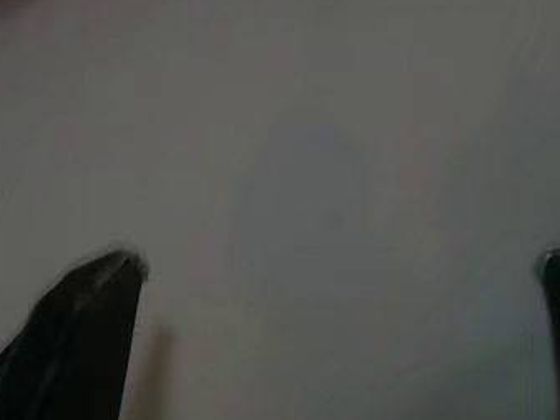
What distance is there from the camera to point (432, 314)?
116mm

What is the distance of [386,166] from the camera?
137 mm

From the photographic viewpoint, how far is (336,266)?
5.10 inches

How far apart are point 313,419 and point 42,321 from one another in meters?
0.052

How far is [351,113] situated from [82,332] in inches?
3.37

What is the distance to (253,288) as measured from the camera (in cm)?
13.5

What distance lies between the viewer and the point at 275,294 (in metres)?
0.132

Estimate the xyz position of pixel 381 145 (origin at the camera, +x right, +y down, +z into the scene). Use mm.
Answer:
(21, -13, 141)

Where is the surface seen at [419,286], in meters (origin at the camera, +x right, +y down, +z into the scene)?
(0.025, 0.013, 0.120)

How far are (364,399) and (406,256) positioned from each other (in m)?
0.027

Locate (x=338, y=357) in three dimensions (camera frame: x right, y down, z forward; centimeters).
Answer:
(1.0, 2.6, 11.9)

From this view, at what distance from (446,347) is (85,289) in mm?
59

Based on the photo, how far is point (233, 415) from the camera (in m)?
0.122

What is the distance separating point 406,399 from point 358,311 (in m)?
0.019

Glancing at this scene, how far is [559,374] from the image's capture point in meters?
0.099

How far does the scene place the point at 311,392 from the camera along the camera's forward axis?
0.387 ft

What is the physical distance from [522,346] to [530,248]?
1.7 centimetres

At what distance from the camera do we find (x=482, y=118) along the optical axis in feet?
0.433
